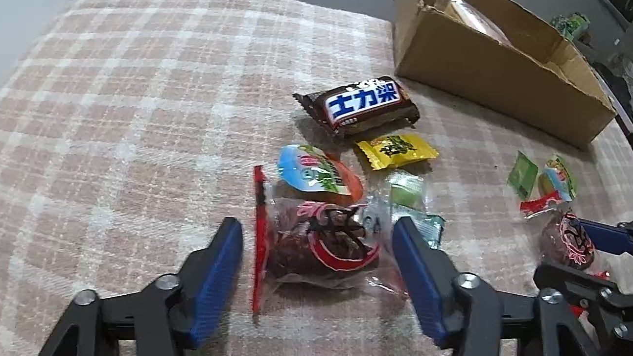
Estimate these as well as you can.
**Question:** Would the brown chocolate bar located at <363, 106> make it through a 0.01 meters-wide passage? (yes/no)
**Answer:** No.

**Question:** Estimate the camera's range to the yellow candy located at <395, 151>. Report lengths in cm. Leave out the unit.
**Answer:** 16.8

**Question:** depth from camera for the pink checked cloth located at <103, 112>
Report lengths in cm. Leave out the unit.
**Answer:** 15.2

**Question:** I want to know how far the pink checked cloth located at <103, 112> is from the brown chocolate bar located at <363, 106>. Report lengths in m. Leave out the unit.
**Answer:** 0.160

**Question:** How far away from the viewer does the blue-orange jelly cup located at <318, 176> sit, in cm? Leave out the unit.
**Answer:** 13.3

